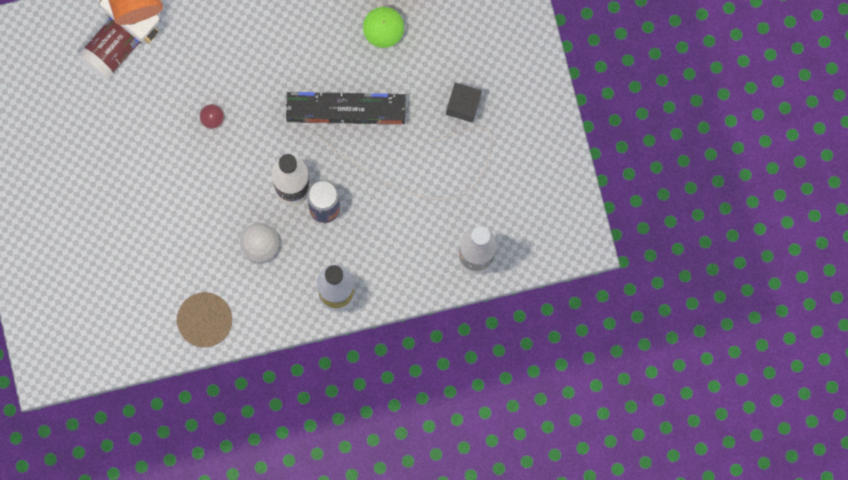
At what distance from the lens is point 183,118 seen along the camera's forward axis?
14.294 ft

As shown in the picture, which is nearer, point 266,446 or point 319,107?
point 319,107

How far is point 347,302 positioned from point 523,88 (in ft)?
1.610

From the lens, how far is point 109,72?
4.139 metres

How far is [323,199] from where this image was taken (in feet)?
13.786

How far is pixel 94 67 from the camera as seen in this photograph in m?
4.130

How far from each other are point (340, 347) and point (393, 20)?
3.614 ft

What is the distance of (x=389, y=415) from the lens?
522.2 cm

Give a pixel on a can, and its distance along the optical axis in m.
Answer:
[323, 201], 4.201 m

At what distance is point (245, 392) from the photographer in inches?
205.72

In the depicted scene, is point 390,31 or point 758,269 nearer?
point 390,31

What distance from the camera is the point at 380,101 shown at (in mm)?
4330

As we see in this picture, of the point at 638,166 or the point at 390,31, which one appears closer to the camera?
the point at 390,31

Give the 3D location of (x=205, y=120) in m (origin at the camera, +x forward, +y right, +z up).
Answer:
(4.319, -0.373, 0.204)

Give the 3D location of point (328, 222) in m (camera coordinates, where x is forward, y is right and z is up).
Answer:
(4.323, -0.163, 0.030)

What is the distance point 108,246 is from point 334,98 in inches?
18.17

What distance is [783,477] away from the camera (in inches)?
205.30

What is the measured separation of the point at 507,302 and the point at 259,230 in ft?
3.631
